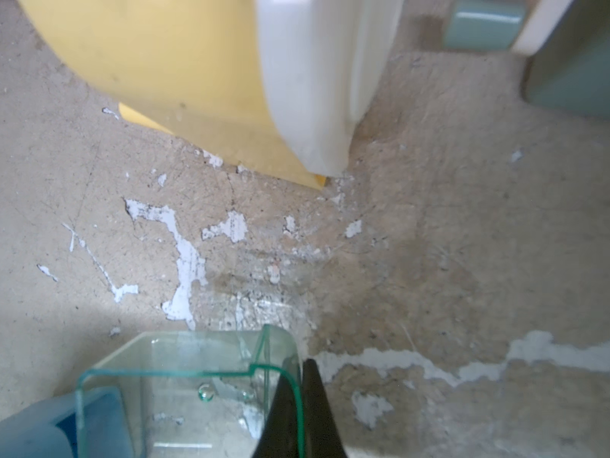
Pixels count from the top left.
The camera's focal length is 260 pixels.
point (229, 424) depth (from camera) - 117 mm.
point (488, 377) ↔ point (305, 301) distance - 74 mm.
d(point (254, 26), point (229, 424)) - 139 mm.
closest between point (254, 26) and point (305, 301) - Point (254, 26).
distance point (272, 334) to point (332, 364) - 28 mm.
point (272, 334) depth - 114 mm.
